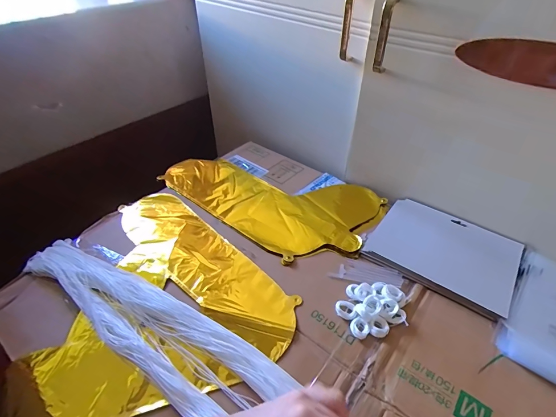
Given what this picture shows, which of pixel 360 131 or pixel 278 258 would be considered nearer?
pixel 278 258

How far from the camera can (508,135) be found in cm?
60.1

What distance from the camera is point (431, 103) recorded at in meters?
0.595

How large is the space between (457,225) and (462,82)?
252mm

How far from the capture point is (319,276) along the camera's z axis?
498 mm

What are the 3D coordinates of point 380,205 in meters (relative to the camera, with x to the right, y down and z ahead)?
(0.195, -0.006, 0.628)

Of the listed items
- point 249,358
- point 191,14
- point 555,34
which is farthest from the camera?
point 191,14

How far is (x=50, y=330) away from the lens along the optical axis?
518 mm

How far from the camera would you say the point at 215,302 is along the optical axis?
18.18 inches

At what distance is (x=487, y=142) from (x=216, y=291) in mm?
553

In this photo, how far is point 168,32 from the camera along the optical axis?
3.123 feet

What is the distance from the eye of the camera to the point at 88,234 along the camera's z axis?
1.906ft

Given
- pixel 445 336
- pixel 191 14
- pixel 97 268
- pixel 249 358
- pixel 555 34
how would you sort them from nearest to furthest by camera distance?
1. pixel 249 358
2. pixel 445 336
3. pixel 97 268
4. pixel 555 34
5. pixel 191 14

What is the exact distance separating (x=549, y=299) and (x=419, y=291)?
17.2cm

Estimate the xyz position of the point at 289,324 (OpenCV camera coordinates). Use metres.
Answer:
(0.015, 0.154, 0.435)

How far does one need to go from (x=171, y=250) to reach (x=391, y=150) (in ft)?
1.445

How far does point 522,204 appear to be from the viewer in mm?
609

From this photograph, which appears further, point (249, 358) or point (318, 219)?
point (318, 219)

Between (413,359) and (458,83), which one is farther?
(458,83)

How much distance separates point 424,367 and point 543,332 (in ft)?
0.558

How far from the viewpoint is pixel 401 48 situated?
541 mm

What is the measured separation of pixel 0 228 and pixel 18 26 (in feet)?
2.380

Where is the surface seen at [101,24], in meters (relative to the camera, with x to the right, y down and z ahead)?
(-0.381, -0.397, 0.713)
